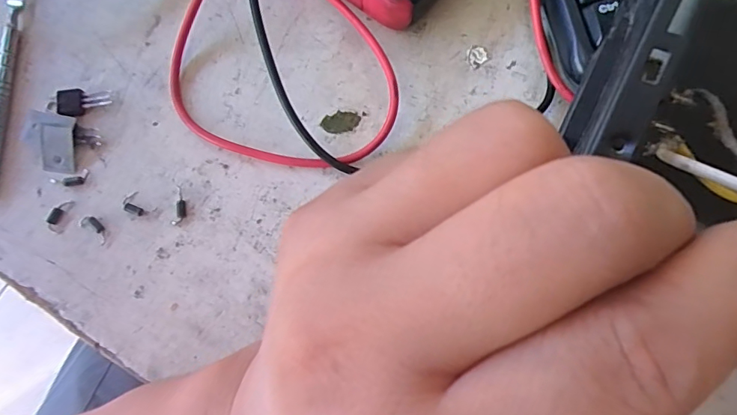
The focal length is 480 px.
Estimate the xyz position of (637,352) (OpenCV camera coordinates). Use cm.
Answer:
(3.5, 1.9, 6.3)

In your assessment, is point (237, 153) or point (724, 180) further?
point (237, 153)

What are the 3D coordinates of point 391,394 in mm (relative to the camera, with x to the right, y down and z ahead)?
(3, 26, 66)

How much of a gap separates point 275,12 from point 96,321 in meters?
0.14

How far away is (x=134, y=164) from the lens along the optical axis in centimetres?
18.4

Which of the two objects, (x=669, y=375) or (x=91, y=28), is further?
(x=91, y=28)

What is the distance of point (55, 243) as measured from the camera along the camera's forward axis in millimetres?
177

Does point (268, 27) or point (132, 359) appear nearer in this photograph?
point (132, 359)

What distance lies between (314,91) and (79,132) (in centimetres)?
9.0

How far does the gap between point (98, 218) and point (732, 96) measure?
0.756 feet

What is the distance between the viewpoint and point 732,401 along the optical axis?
0.17 m

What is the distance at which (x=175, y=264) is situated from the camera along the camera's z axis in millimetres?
178

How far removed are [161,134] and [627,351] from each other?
17.6 centimetres

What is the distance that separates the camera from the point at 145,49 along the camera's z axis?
19.4 centimetres

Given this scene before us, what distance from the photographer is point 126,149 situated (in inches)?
7.34

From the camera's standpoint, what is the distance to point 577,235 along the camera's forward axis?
0.200ft

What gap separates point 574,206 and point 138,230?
0.16 metres

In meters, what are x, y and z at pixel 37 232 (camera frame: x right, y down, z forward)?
(-0.122, 0.009, 0.178)

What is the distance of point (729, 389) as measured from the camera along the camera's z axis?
171mm

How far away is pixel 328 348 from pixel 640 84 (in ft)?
0.27

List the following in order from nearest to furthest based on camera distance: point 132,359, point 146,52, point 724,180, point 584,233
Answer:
point 584,233 → point 724,180 → point 132,359 → point 146,52

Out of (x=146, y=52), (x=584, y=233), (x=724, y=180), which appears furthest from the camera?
(x=146, y=52)

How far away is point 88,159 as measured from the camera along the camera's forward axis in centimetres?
18.2
